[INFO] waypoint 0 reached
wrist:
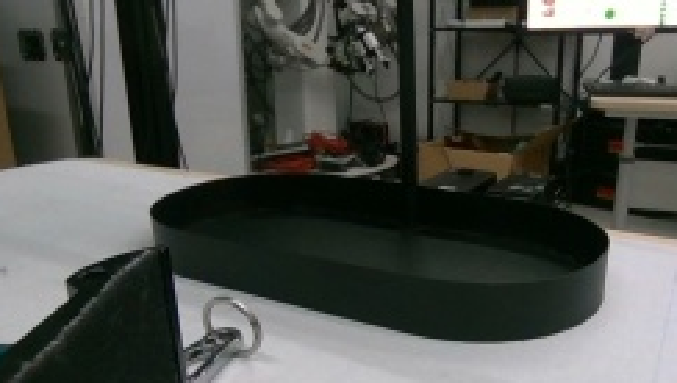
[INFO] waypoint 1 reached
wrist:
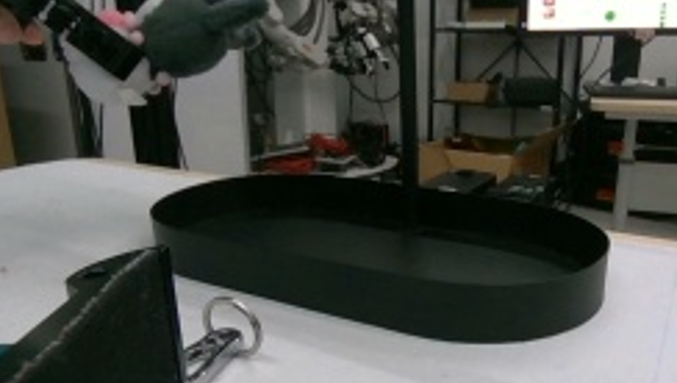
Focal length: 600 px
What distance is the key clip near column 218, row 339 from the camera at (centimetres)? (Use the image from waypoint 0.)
27

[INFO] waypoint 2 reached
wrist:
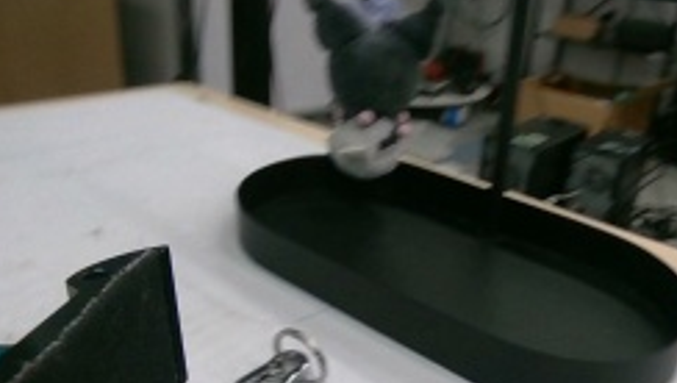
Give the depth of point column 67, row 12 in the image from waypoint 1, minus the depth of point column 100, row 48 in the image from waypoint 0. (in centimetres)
-154

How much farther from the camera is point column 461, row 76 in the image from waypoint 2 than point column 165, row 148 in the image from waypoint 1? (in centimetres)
185

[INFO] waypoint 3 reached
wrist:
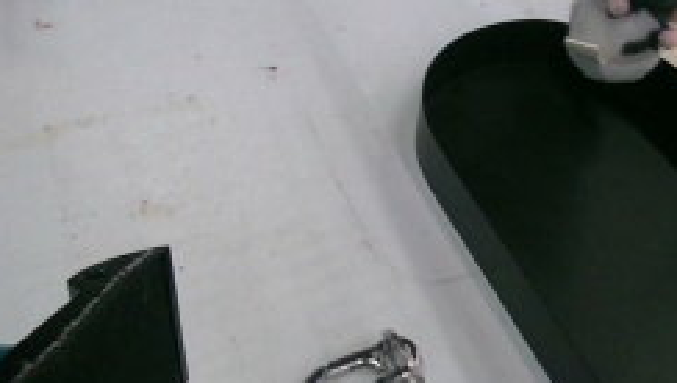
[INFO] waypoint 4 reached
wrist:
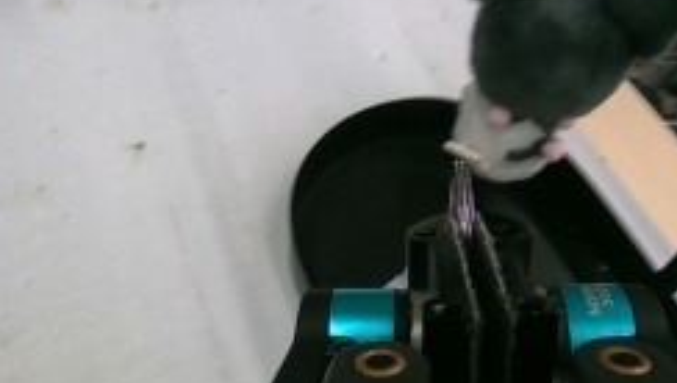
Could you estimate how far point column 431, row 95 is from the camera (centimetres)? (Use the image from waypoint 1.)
332

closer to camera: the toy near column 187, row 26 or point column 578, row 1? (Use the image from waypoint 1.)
toy near column 187, row 26

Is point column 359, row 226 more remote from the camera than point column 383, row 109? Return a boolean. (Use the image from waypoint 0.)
false

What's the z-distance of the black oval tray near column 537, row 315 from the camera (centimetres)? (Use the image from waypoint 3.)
23

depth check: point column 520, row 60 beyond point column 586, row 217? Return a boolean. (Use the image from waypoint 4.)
false

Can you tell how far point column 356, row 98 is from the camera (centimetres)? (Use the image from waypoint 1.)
366

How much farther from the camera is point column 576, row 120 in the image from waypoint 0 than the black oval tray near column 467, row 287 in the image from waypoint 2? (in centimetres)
243

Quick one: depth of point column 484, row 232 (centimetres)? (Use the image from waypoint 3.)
25

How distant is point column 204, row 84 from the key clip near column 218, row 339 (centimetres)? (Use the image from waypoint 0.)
211

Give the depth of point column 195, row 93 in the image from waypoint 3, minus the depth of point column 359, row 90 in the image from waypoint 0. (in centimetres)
-328

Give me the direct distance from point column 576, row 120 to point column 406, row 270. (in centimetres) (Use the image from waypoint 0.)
269

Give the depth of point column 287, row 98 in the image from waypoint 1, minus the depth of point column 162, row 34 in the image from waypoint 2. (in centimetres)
97

